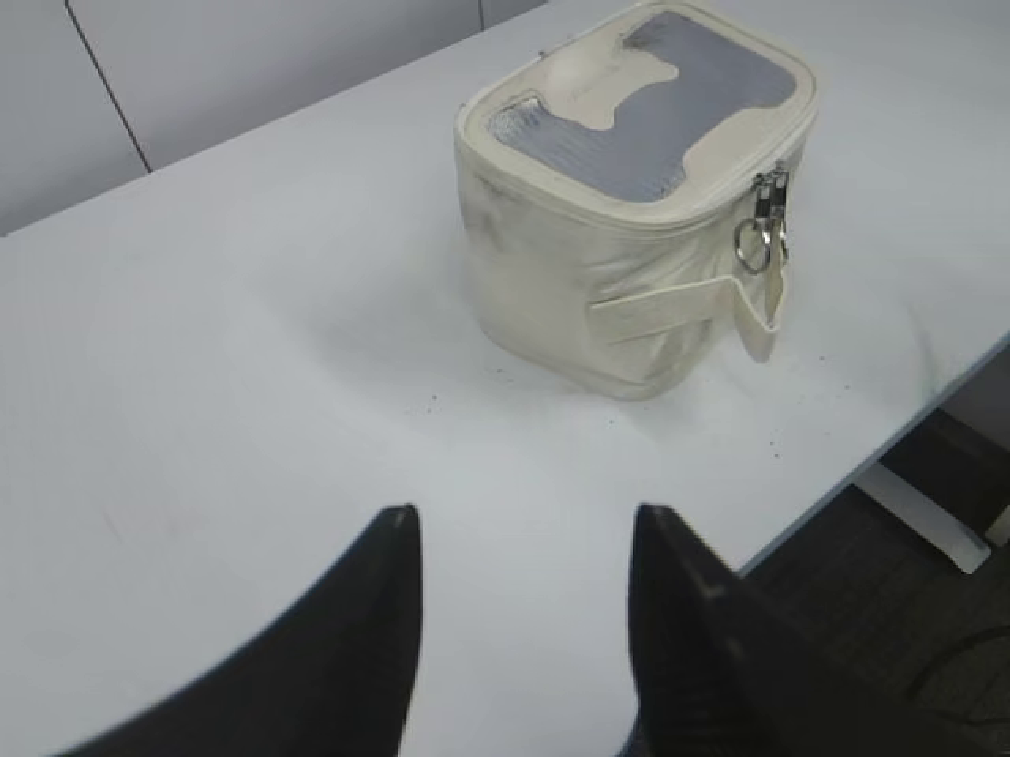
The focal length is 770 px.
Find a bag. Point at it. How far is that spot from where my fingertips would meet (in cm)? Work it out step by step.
Where the fingertips would meet: at (523, 582), depth ≈ 12.0 cm
Bag: at (586, 284), depth ≈ 39.5 cm
Forward = object depth − fingertip depth = 39.5 − 12.0 = 27.5 cm
Right of the fingertips ≈ 3.9 cm
Down from the fingertips ≈ -7.0 cm
Distance = √(forward² + right² + down²) = √(27.5² + 3.9² + (-7.0)²) = 28.6 cm
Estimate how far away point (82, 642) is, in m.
0.388
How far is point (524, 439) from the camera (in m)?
0.448
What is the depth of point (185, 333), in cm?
53.6
